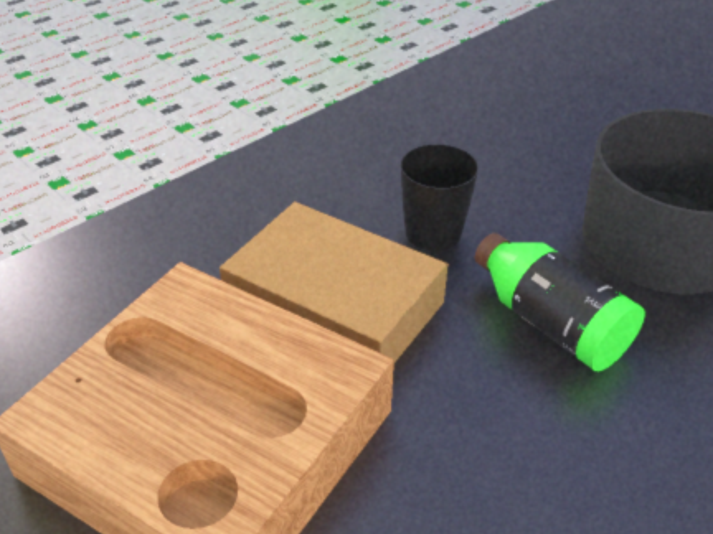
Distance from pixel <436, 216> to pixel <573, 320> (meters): 0.156
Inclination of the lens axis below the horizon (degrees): 42
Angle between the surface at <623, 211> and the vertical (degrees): 3
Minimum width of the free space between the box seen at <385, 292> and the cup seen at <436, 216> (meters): 0.046
